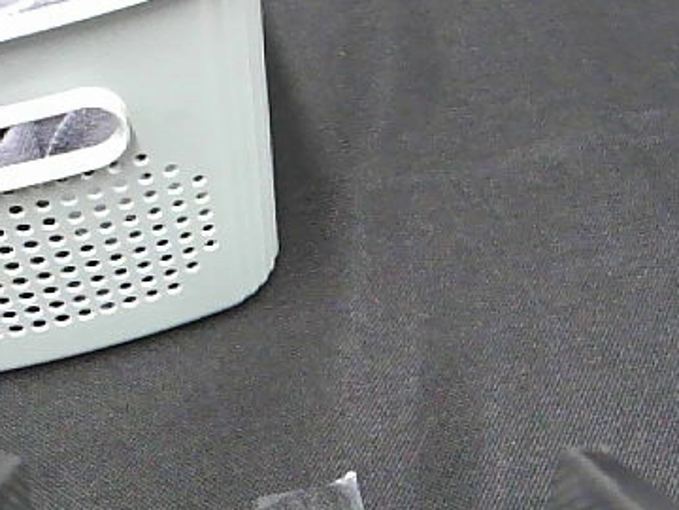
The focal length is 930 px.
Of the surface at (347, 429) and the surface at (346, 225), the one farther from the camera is the surface at (346, 225).
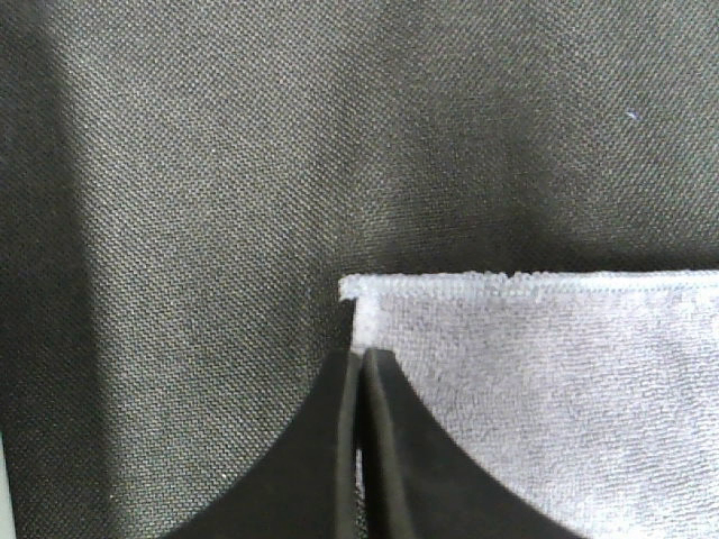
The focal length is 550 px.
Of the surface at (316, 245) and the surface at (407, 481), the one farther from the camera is the surface at (316, 245).
